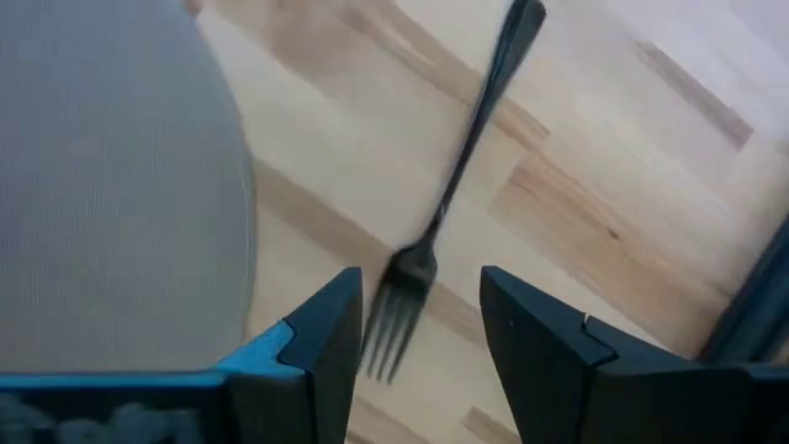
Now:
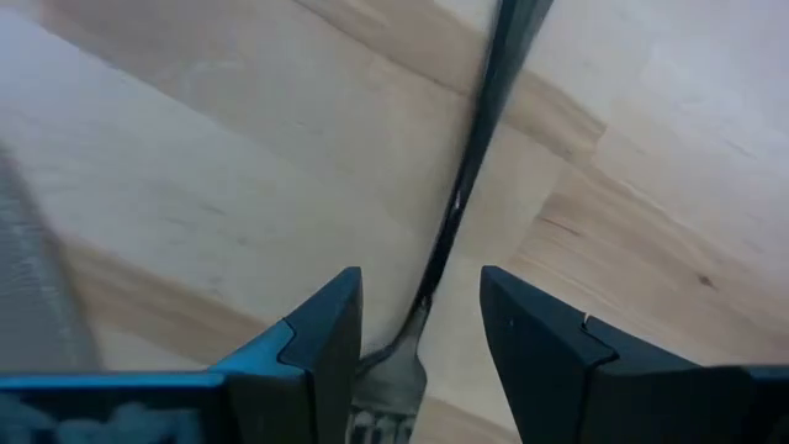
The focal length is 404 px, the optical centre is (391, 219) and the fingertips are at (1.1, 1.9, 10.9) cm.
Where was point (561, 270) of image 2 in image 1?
[523, 215]
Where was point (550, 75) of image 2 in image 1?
[519, 101]
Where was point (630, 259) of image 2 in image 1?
[566, 215]
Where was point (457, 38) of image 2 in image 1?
[468, 76]
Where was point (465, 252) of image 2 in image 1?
[465, 193]
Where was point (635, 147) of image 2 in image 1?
[568, 146]
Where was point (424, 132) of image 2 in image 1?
[446, 123]
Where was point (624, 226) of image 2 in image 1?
[562, 193]
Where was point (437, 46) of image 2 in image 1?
[456, 79]
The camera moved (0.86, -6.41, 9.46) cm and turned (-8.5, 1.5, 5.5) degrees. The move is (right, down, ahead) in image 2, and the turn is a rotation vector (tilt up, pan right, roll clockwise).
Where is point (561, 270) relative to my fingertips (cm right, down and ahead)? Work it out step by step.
Match in image 1: (523, 215)
Lens distortion: small
With the camera's turn undone = (523, 215) rotated by (8.5, -1.5, -5.5) degrees = (509, 143)
Disparity in y = 143 - 270 = -127 px
Pixels from centre = 143 - 219 = -76 px
Depth = (focal length × move down - pixels from centre × move ahead) / disparity = (404 × (-6.41) - (-76) × 9.46) / (-127) = (-2589.64 - (-718.96)) / (-127) = -1870.68 / (-127) = 14.7 cm
Right of the camera = (x - centre x) × depth / focal length = (561 - 391) × 14.7 / 404 = 6.2 cm
Down from the camera = (y - centre y) × depth / focal length = (270 - 219) × 14.7 / 404 = 1.9 cm
Offset = (right, down, depth) - fingertips = (6.2, 1.9, 14.7) - (1.1, 1.9, 10.9) = (5.1, 0.0, 3.8) cm
Between the fingers? no
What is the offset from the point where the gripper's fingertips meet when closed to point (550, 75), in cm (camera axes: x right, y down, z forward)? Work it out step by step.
Match in image 1: (519, 101)
Lens distortion: small
With the camera's turn undone = (519, 101) rotated by (8.5, -1.5, -5.5) degrees = (499, 22)
Disparity in y = 22 - 75 = -53 px
Pixels from centre = 22 - 219 = -197 px
Depth = (focal length × move down - pixels from centre × move ahead) / disparity = (404 × (-6.41) - (-197) × 9.46) / (-53) = (-2589.64 - (-1863.62)) / (-53) = -726.02 / (-53) = 13.7 cm
Right of the camera = (x - centre x) × depth / focal length = (550 - 391) × 13.7 / 404 = 5.4 cm
Down from the camera = (y - centre y) × depth / focal length = (75 - 219) × 13.7 / 404 = -4.9 cm
Offset = (right, down, depth) - fingertips = (5.4, -4.9, 13.7) - (1.1, 1.9, 10.9) = (4.3, -6.8, 2.8) cm
Between the fingers? no
